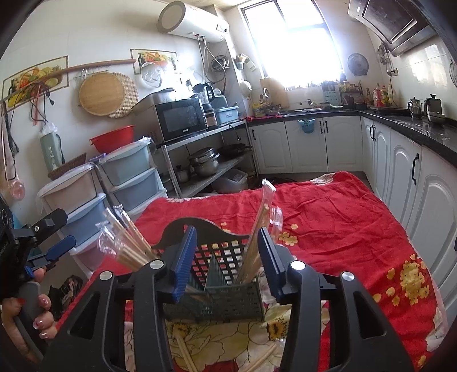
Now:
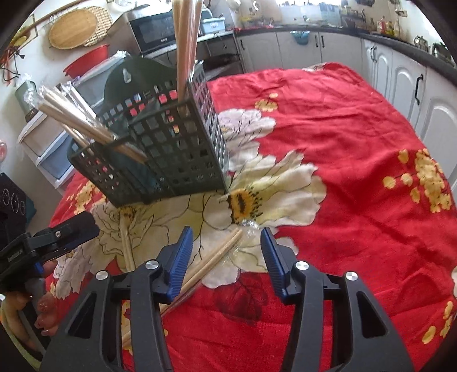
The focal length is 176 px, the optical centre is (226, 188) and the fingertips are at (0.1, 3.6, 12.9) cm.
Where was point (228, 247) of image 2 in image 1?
[267, 355]
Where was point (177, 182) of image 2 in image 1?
[229, 314]
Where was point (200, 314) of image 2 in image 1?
out of view
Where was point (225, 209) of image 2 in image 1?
[264, 332]
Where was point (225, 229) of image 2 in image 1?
[264, 344]
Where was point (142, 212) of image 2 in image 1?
[200, 331]
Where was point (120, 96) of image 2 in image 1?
[174, 238]
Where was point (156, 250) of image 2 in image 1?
[214, 357]
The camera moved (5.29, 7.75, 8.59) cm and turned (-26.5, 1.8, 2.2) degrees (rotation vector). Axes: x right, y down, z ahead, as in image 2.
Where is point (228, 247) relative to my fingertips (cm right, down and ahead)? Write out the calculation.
In image 1: (267, 355)
Lens distortion: too large to triangulate
Estimated depth ≈ 14.1 cm
Right of the camera ≈ 0.1 cm
Down from the camera ≈ 4.9 cm
From the fingertips = (right, down, depth) - fingertips = (0.1, 4.9, 14.1) - (0.1, 3.6, 12.9) = (0.0, 1.3, 1.2) cm
Is that point where the fingertips would close? maybe
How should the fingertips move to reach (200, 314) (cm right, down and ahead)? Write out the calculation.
In image 1: out of view, so can't triangulate
Estimated depth ≈ 11.0 cm
Right of the camera ≈ -2.0 cm
Down from the camera ≈ 9.8 cm
From the fingertips = (right, down, depth) - fingertips = (-2.0, 9.8, 11.0) - (0.1, 3.6, 12.9) = (-2.1, 6.2, -1.9) cm
Is that point where the fingertips would close? no
